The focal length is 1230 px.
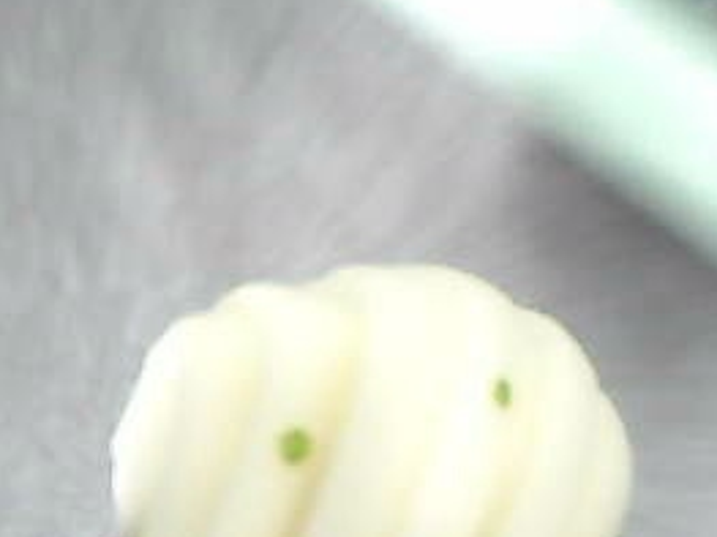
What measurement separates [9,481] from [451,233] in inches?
3.56

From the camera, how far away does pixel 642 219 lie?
19.6 cm

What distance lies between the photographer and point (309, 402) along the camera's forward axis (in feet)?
0.315

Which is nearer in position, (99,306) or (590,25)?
(590,25)

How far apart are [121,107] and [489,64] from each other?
0.080 metres

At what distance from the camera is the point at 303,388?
0.316ft

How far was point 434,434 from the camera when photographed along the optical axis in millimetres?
96

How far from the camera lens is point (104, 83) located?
201 millimetres

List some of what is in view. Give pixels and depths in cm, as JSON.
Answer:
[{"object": "ridged bun", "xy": [372, 434], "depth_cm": 9.5}]

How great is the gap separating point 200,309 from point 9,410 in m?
0.040

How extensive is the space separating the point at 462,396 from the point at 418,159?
0.339 feet

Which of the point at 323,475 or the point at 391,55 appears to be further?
the point at 391,55

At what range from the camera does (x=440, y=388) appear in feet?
0.322

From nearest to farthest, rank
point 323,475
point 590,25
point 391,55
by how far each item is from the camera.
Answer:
point 323,475 → point 590,25 → point 391,55

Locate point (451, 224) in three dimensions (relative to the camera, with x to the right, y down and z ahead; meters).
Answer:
(0.015, -0.007, 0.200)

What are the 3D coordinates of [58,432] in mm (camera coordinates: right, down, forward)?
(-53, 29, 216)

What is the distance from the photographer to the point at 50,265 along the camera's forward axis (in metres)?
0.209

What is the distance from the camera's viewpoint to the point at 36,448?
217 mm
